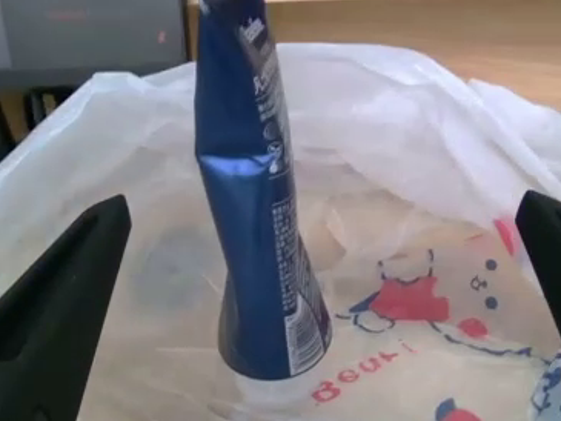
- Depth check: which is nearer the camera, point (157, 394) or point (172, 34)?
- point (157, 394)
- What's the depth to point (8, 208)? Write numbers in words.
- nineteen centimetres
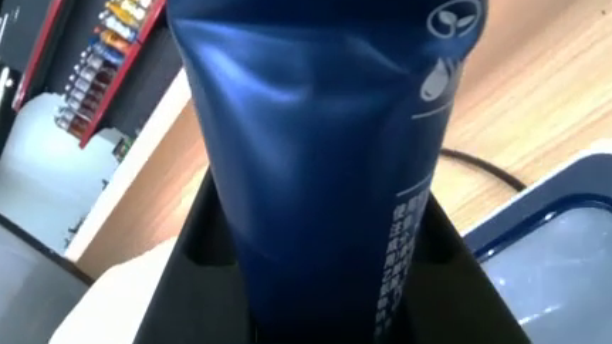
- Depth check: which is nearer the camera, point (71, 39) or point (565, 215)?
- point (565, 215)
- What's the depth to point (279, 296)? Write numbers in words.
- seven centimetres
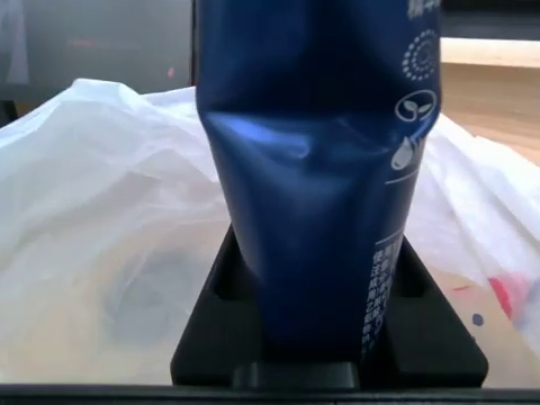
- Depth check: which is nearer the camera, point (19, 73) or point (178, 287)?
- point (178, 287)
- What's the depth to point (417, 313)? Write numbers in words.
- seven centimetres
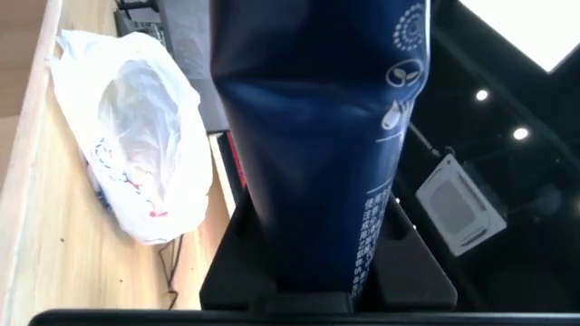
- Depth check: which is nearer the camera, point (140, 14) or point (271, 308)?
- point (271, 308)
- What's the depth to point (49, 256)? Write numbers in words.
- twenty-five centimetres
